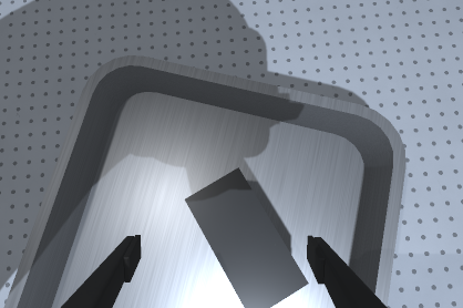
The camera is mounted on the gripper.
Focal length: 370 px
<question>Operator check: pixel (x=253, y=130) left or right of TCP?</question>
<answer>right</answer>
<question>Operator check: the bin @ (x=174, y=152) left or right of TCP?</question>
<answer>left</answer>
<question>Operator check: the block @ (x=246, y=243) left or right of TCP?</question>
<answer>right</answer>
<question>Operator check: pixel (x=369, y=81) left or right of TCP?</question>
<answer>right</answer>
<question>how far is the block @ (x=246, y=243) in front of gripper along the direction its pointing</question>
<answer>Still 9.0cm.</answer>
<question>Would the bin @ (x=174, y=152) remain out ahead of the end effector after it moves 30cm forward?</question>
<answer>no</answer>
